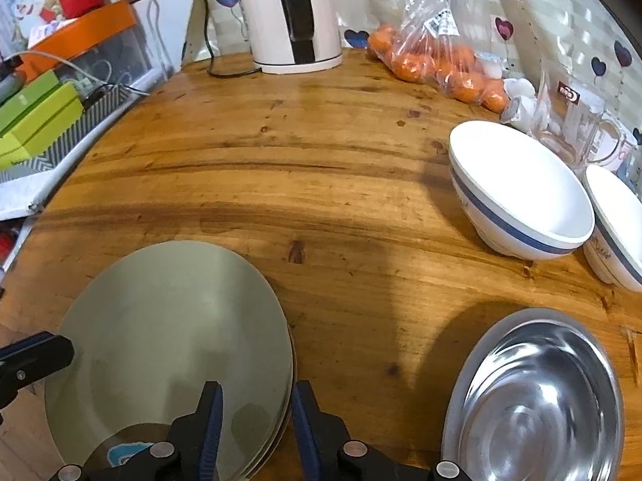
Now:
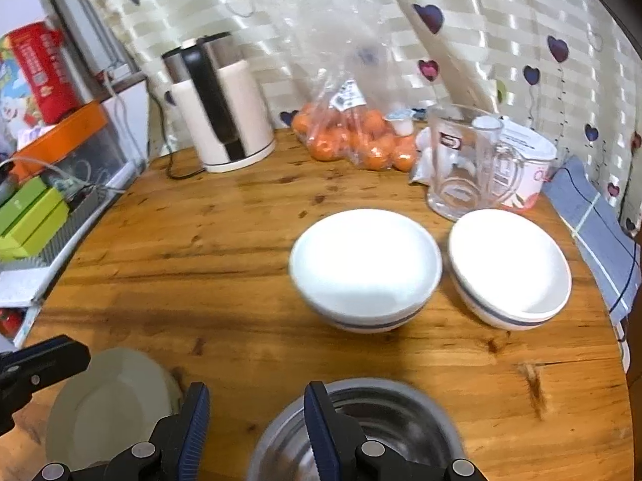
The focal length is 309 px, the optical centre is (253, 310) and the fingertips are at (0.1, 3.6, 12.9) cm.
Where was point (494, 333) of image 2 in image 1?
[603, 290]
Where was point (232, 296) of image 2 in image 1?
[333, 194]
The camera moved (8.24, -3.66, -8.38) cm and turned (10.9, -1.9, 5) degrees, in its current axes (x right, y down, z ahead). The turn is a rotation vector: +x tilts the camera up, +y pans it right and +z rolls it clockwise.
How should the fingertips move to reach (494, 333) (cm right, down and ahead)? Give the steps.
In image 1: (603, 290)
Lens distortion: too large to triangulate
Depth by eye ≈ 19.9 cm
Right of the camera ≈ 20.0 cm
Down from the camera ≈ 1.9 cm
Offset = (right, down, depth) - fingertips = (20.0, 1.9, 19.9) - (0.1, 3.6, 12.9) = (19.9, -1.7, 7.0) cm
Would the fingertips close on that exact spot? no
